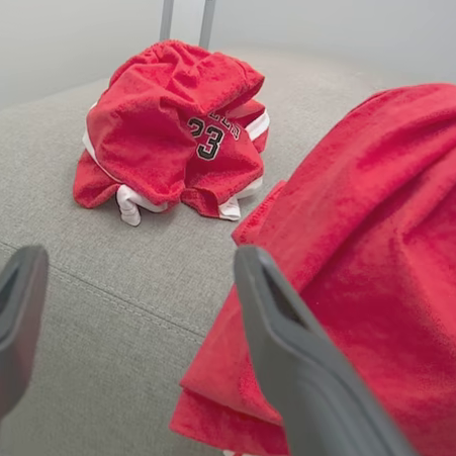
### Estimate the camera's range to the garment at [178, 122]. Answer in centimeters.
37.8

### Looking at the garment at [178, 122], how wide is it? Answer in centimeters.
14.9

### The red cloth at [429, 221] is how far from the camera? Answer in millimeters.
163

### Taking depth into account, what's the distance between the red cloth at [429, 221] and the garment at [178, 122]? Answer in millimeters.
241

